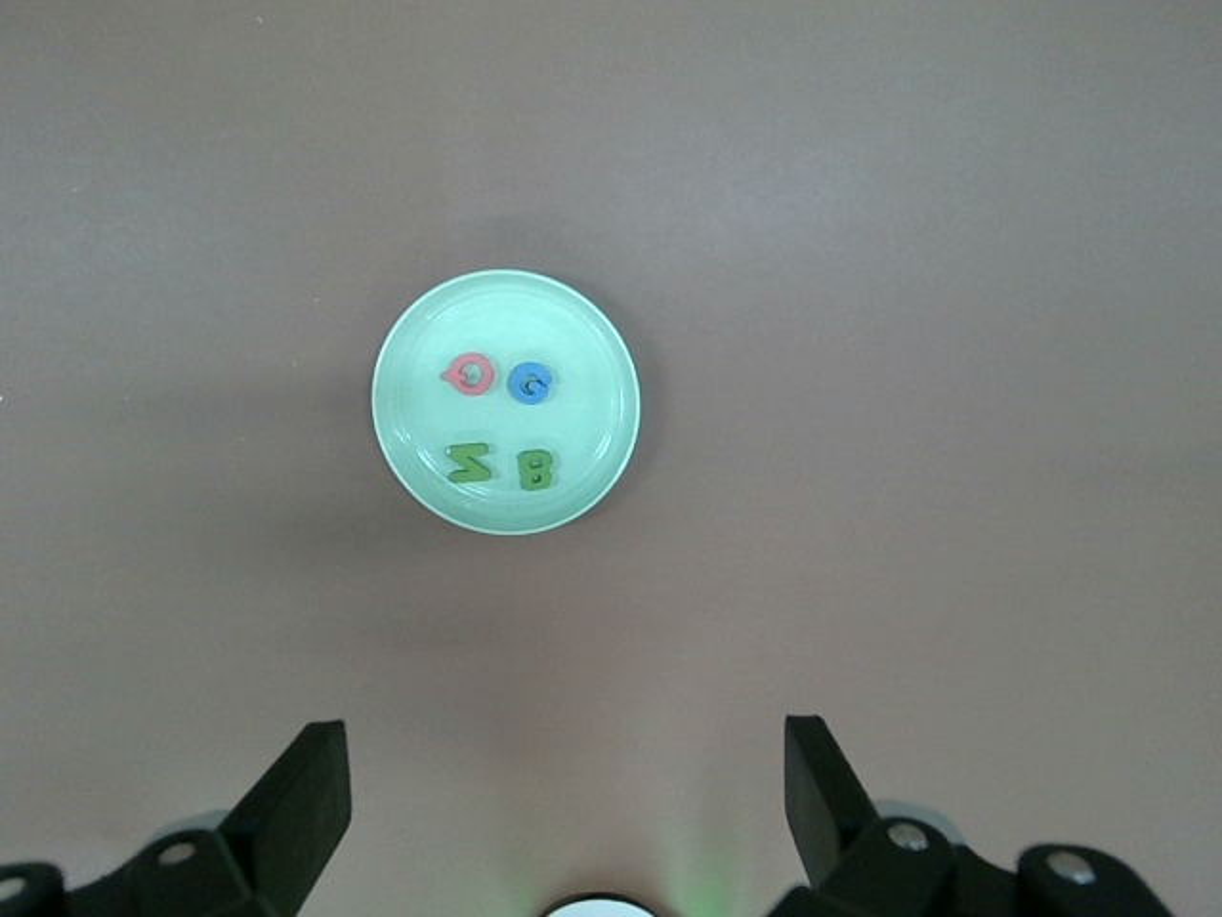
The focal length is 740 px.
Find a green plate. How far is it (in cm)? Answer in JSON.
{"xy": [506, 390], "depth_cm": 56.5}
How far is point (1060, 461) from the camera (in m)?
0.581
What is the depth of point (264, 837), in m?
0.114
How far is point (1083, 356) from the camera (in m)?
0.561
